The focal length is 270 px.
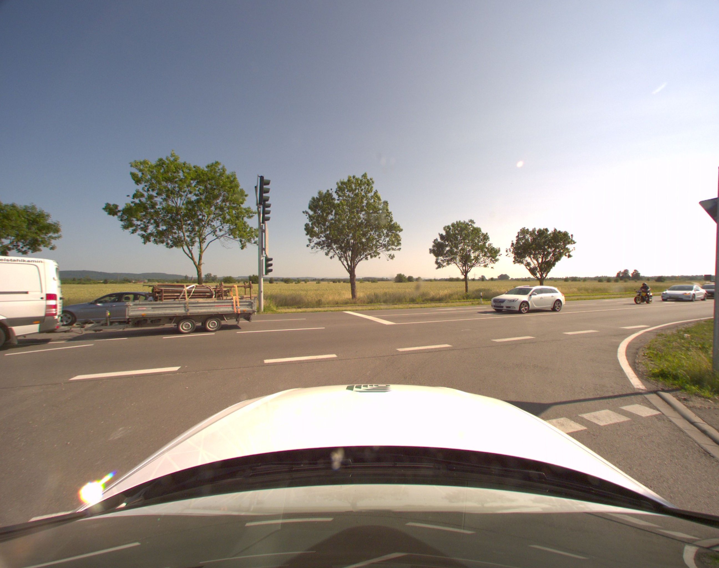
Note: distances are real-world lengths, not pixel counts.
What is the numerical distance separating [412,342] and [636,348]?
5.31 m

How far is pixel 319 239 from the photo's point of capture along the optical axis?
2548cm

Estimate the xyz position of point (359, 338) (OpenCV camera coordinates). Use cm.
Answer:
(-16, 162, 790)

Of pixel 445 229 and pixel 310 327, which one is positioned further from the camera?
pixel 445 229

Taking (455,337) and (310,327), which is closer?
(455,337)

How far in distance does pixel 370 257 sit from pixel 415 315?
775 inches

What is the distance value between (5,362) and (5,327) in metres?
1.80

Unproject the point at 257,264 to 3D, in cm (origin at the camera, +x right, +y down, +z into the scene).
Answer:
(-672, -111, 1694)

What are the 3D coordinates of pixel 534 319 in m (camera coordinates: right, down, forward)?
(7.56, 1.62, 11.98)

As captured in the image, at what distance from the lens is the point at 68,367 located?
5.10 metres

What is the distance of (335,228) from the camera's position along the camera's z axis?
25.0 metres

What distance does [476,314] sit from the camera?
1397 cm

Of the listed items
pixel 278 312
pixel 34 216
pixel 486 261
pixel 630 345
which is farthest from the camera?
pixel 486 261

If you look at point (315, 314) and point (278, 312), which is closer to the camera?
point (315, 314)

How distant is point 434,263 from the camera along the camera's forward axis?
3468 centimetres

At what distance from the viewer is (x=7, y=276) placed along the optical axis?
662 centimetres

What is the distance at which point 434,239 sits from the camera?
109 ft

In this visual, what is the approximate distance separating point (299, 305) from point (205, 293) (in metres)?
16.1

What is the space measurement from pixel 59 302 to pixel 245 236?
59.4 ft

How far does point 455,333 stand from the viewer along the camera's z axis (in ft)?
28.3

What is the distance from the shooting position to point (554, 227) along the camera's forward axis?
36.0 meters

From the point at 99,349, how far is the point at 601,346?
1242cm

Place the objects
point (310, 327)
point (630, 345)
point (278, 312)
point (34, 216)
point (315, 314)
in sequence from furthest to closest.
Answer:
point (34, 216) > point (278, 312) > point (315, 314) > point (310, 327) > point (630, 345)
